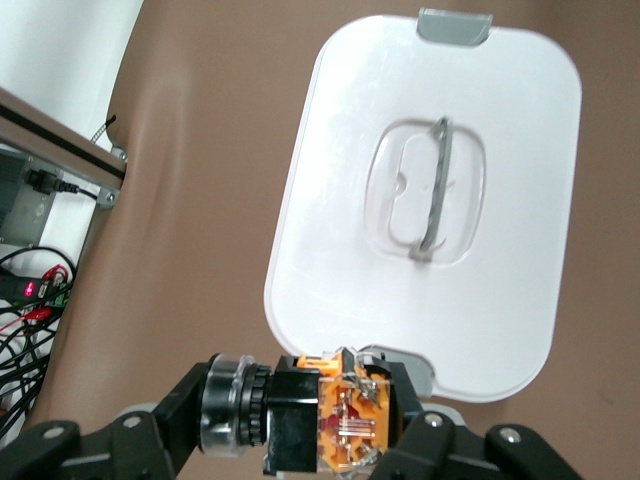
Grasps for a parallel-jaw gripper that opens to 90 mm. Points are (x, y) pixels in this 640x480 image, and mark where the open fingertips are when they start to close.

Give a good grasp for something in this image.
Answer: [[421, 180], [458, 186]]

